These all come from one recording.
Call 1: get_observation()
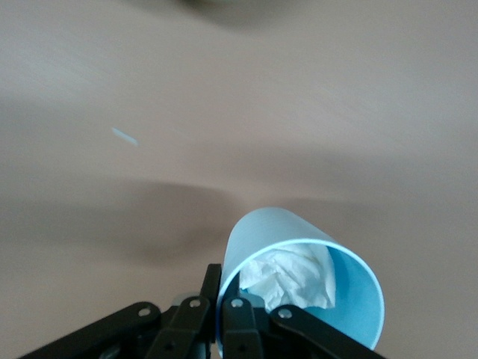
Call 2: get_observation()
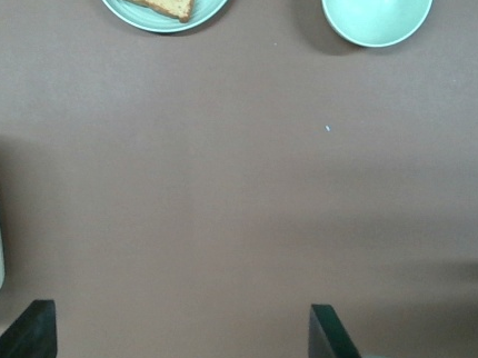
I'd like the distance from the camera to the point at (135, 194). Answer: approx. 0.597 m
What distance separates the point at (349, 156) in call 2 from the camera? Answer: approx. 0.605 m
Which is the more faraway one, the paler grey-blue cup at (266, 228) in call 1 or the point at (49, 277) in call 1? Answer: the point at (49, 277) in call 1
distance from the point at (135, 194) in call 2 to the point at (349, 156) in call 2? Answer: approx. 0.302 m
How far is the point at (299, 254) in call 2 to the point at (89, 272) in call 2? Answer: approx. 0.302 m
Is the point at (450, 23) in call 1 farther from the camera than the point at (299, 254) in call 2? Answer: no
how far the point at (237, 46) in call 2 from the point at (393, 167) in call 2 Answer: approx. 0.273 m
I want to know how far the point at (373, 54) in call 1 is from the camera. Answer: approx. 0.247 m
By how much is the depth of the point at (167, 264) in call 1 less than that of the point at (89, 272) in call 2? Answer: 0.349 m
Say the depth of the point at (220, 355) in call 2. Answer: approx. 0.638 m
